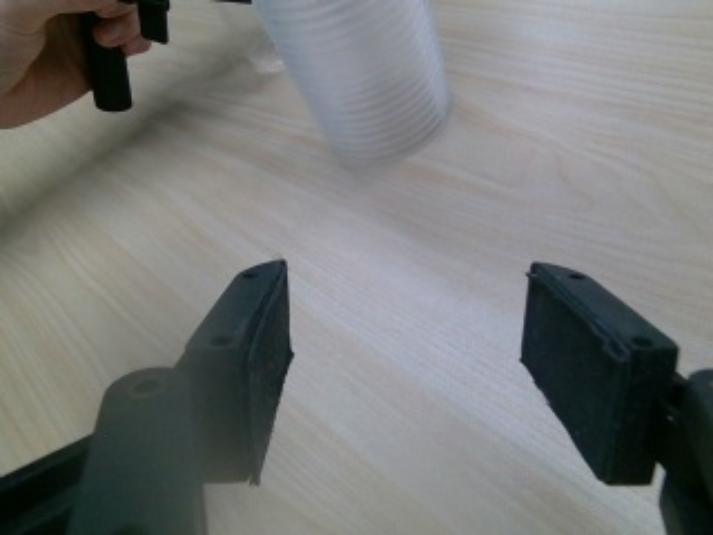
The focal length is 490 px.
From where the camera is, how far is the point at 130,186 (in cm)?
31.2

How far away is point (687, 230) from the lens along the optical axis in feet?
0.550

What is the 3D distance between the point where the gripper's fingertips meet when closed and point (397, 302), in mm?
82

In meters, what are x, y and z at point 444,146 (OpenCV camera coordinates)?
(0.043, -0.058, 0.232)

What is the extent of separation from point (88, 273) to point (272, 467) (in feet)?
0.572

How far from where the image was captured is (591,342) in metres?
0.075

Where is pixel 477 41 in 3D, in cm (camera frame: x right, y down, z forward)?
(6.8, -12.6, 26.8)

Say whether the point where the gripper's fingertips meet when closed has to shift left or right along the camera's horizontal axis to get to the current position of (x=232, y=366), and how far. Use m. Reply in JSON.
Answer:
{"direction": "left", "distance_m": 0.029}

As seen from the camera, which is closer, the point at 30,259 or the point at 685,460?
the point at 685,460

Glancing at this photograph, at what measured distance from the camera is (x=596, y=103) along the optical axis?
0.213 metres

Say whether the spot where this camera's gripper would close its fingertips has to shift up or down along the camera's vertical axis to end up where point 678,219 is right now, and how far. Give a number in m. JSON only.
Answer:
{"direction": "up", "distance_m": 0.024}

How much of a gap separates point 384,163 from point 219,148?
0.118 m

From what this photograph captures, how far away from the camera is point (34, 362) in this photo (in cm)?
25.2

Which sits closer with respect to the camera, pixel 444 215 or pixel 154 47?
pixel 444 215

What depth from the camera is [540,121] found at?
0.220 m

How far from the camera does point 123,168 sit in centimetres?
32.8

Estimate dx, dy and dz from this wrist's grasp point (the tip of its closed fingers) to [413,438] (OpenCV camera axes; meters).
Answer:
(0.008, 0.051, 0.050)

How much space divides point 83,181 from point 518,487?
0.332 metres

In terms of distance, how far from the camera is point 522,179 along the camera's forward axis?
205 millimetres

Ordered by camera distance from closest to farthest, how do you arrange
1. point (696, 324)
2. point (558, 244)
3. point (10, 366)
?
point (696, 324) < point (558, 244) < point (10, 366)

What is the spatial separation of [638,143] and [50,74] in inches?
12.60

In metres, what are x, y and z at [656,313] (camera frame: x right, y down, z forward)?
(0.098, 0.015, 0.156)

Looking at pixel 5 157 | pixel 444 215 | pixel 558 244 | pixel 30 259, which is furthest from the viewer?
pixel 5 157

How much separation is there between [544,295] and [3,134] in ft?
1.671

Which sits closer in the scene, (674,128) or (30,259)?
(674,128)

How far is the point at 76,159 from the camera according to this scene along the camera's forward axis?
0.359 m
